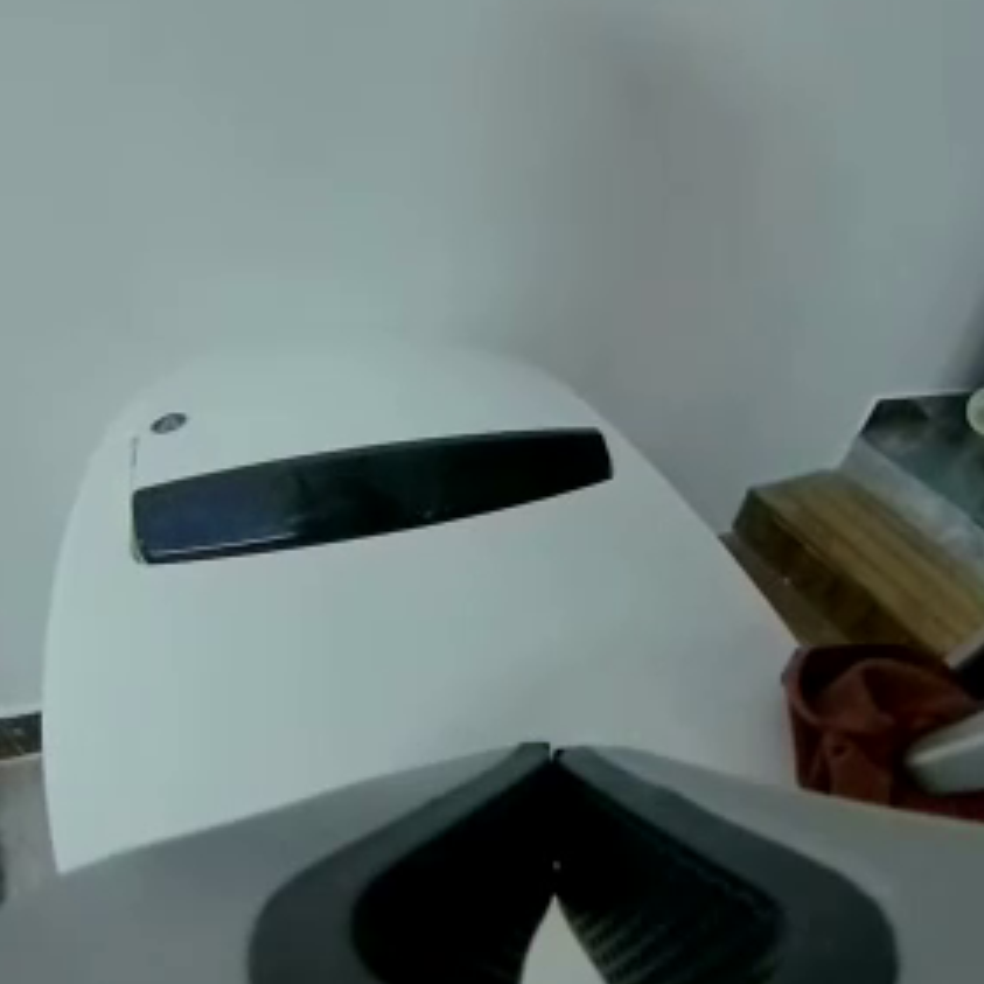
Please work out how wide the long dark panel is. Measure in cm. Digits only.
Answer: 5
